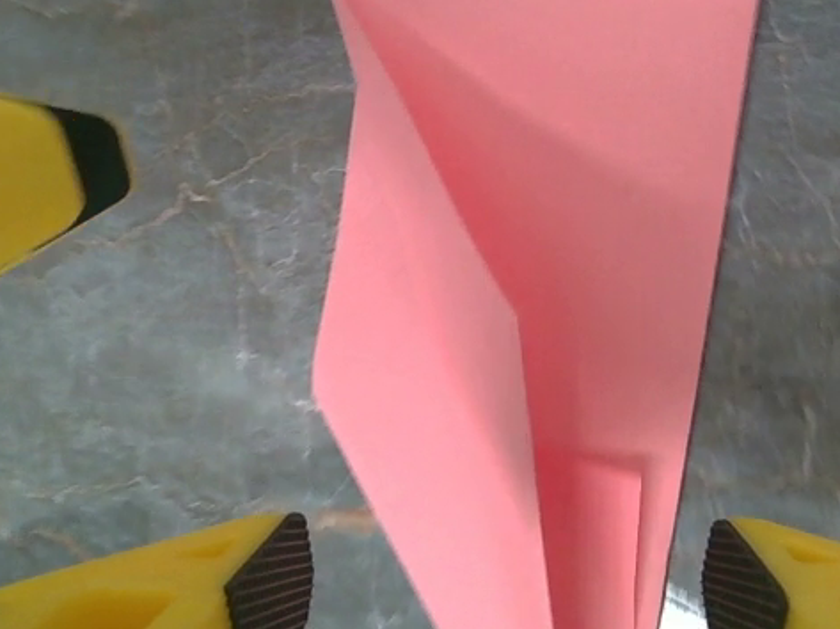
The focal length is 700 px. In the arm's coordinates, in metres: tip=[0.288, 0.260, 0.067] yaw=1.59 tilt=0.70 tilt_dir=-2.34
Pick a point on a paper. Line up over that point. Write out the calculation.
Paper: at (553, 203)
Spot straight below the gripper: (640, 468)
Error right in the picture ≈ -0.019 m
Error up in the picture ≈ 0.053 m
Picture right, in the arm's axes = (cos(yaw), sin(yaw)) = (cos(1.59), sin(1.59)) = (-0.019, 1.000)
Picture up, in the arm's axes = (-sin(yaw), cos(yaw)) = (-1.000, -0.019)
Move = error right × picture right + error up × picture up = -0.019 × (-0.019, 1.000) + 0.053 × (-1.000, -0.019) = (-0.053, -0.020) m
Target = tip + move = (0.288, 0.260) + (-0.053, -0.020) = (0.235, 0.240) m
Length of the move = √((-0.053)² + (-0.020)²) = 0.057 m
Lined up to begin with (within 0.02 m)? 0.057 ≥ 0.02, so no
